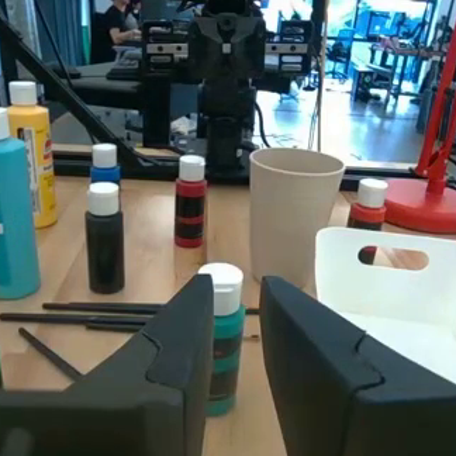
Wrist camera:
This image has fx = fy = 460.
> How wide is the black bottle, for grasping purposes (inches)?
About 1.2 in
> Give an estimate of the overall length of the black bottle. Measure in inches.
About 4.0 in
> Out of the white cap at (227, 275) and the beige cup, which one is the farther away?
The beige cup
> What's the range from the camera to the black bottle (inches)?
About 15.4 in
